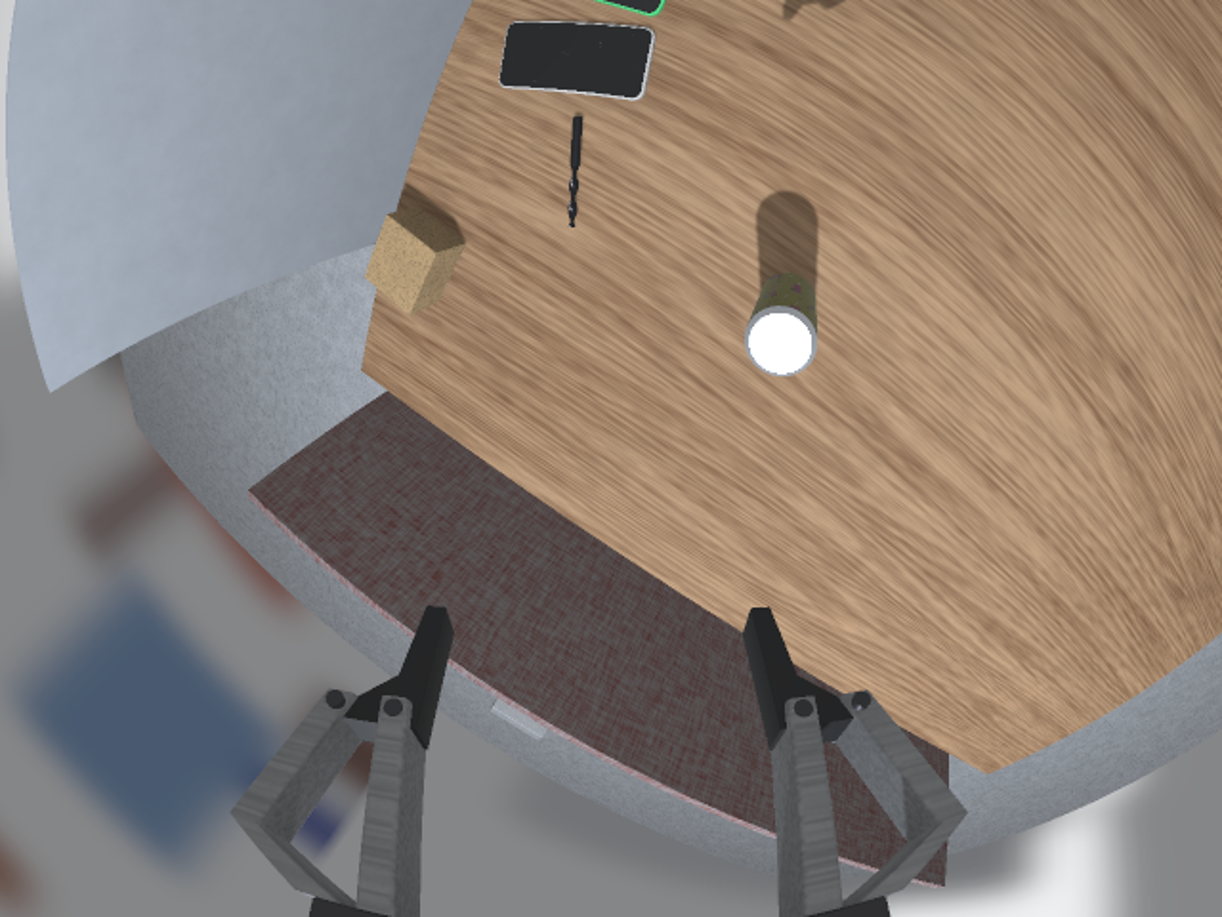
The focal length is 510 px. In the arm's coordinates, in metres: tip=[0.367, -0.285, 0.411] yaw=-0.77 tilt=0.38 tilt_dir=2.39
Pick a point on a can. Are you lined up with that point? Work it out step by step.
Can: pixel (783, 325)
Where the gripper would land: (759, 283)
Error right in the image ≈ 0.029 m
Error up in the image ≈ 0.003 m
Image right, in the arm's axes = (cos(yaw), sin(yaw)) = (cos(-0.77), sin(-0.77)) = (0.718, -0.696)
Image up, in the arm's axes = (-sin(yaw), cos(yaw)) = (0.696, 0.718)
Move = error right · image right + error up · image up = 0.029 · (0.718, -0.696) + 0.003 · (0.696, 0.718) = (0.023, -0.018) m
New position = tip + move = (0.367, -0.285) + (0.023, -0.018) = (0.390, -0.303) m
Length of the move = √(0.023² + (-0.018)²) = 0.029 m
Lined up (within 0.02 m)? 0.029 ≥ 0.02, so no
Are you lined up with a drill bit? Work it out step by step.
Drill bit: pixel (575, 167)
Where the gripper would land: (759, 283)
Error right in the image ≈ -0.184 m
Error up in the image ≈ 0.100 m
Image right, in the arm's axes = (cos(yaw), sin(yaw)) = (cos(-0.77), sin(-0.77)) = (0.718, -0.696)
Image up, in the arm's axes = (-sin(yaw), cos(yaw)) = (0.696, 0.718)
Move = error right · image right + error up · image up = -0.184 · (0.718, -0.696) + 0.100 · (0.696, 0.718) = (-0.063, 0.200) m
New position = tip + move = (0.367, -0.285) + (-0.063, 0.200) = (0.304, -0.085) m
Length of the move = √((-0.063)² + 0.200²) = 0.210 m
Lined up (within 0.02 m)? 0.210 ≥ 0.02, so no
